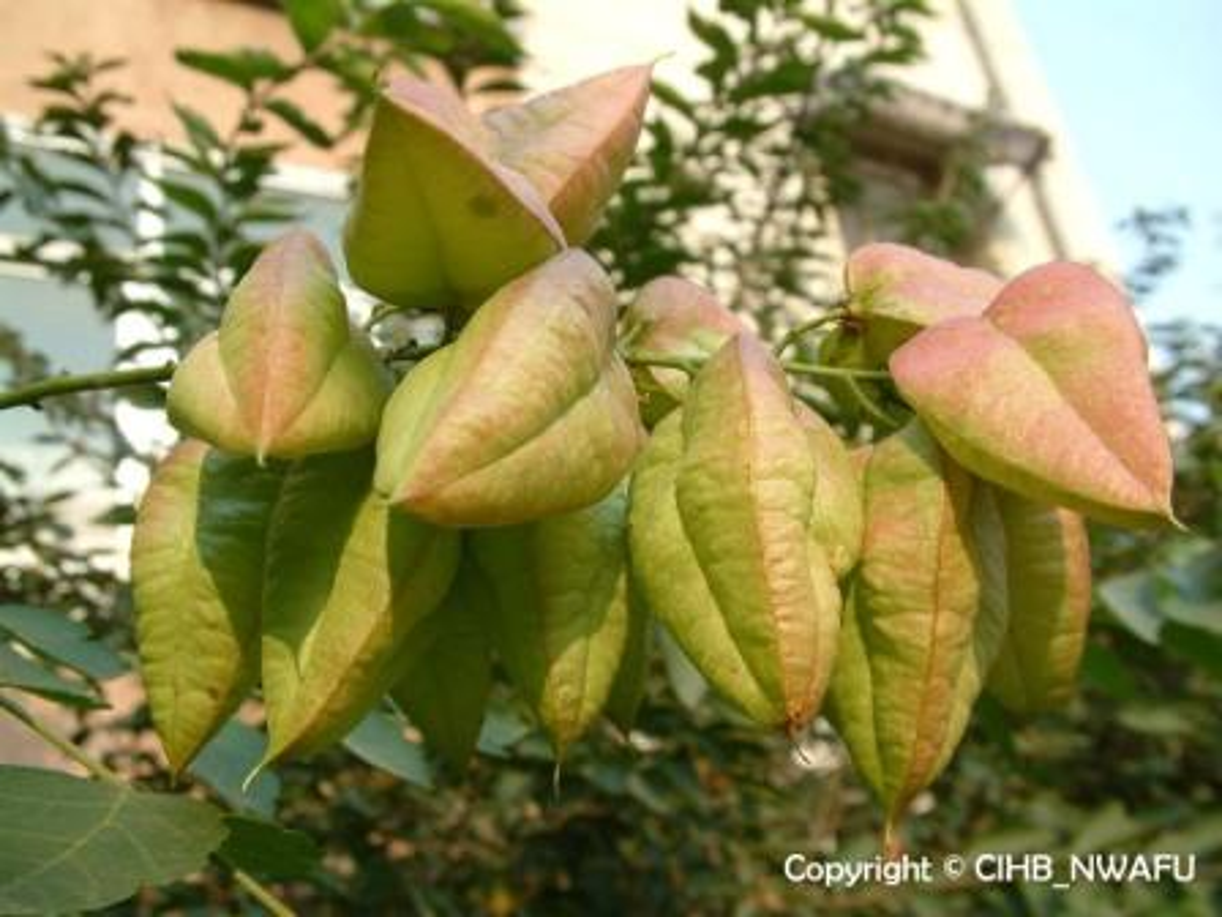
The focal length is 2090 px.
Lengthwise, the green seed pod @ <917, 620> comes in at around 4.7 cm.
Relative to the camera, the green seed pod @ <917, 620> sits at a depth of 24.6 cm.
